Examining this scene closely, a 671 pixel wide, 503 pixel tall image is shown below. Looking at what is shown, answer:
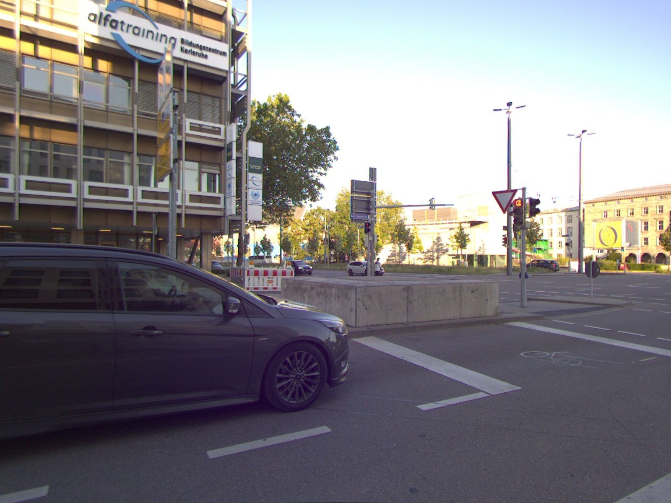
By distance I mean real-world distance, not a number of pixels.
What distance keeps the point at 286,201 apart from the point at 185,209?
2339 cm

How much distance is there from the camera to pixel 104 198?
22.5 metres

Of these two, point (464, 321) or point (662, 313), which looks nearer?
point (464, 321)

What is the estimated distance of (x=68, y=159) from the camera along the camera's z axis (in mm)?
25693

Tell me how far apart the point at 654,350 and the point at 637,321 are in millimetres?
3081

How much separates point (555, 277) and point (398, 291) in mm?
23140

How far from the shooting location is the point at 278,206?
144ft

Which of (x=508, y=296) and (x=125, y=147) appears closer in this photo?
(x=508, y=296)

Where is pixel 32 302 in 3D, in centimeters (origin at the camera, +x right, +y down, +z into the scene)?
(-215, 35, 295)

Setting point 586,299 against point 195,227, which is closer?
point 586,299

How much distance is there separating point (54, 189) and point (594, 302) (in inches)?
924

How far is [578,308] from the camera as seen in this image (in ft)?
36.2

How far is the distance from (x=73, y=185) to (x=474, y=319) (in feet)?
67.8

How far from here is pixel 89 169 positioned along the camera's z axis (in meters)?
27.8

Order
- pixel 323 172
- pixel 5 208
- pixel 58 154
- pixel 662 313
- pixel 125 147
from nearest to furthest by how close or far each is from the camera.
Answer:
pixel 662 313 → pixel 5 208 → pixel 125 147 → pixel 58 154 → pixel 323 172

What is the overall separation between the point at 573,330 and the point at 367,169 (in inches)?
856

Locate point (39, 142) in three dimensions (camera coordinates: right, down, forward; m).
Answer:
(-15.68, -5.53, 22.10)

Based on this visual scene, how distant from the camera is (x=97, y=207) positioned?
2229 cm

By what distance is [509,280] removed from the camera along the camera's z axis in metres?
25.4

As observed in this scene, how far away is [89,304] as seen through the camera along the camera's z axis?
3.05 metres

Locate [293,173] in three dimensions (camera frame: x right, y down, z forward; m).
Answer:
(-3.39, -6.05, 33.34)

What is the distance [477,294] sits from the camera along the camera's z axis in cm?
923

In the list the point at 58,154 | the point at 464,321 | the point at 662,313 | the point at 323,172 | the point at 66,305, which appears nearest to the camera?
the point at 66,305
